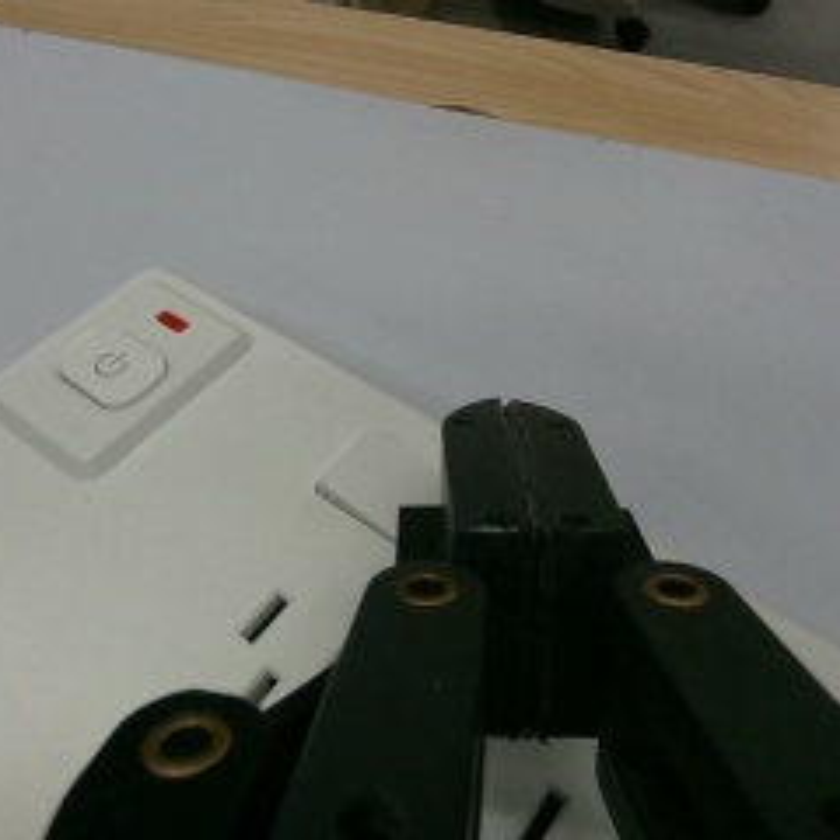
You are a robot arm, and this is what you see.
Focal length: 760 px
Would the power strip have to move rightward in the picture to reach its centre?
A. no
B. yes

B

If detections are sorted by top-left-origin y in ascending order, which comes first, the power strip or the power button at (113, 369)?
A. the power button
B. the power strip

A

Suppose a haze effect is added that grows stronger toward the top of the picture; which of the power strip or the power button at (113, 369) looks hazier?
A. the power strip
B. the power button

B

